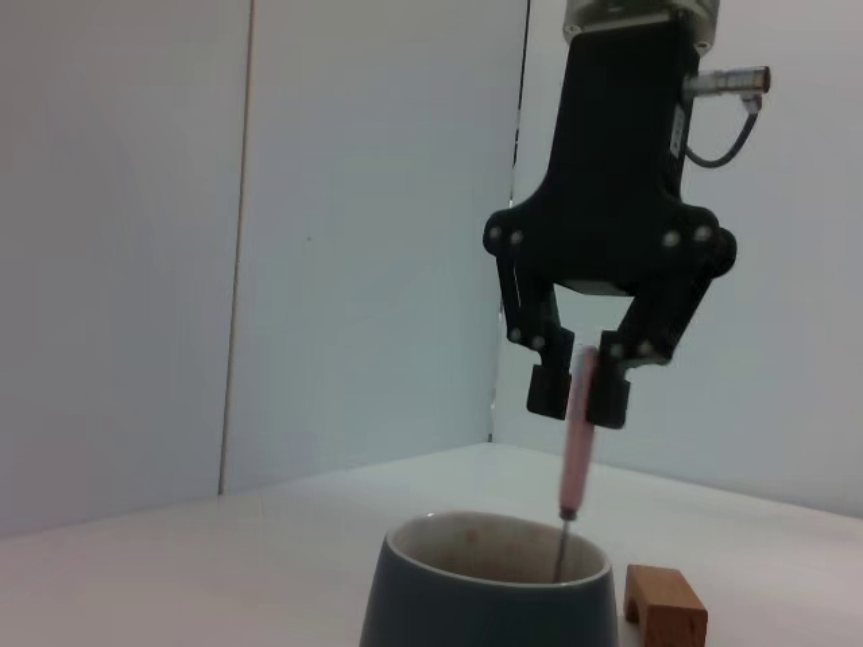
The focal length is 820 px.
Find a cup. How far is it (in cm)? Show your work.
Location: (486, 608)
Endpoints: (374, 578), (612, 578)
Size in the image = 612 - 374 = 238 px
Real size ≈ 8.3 cm
Distance from the camera = focal length · real size / size in the image = 820 · 8.3 / 238 = 28.6 cm
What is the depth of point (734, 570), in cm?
57.6
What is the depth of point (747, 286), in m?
0.813
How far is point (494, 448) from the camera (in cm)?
94.4
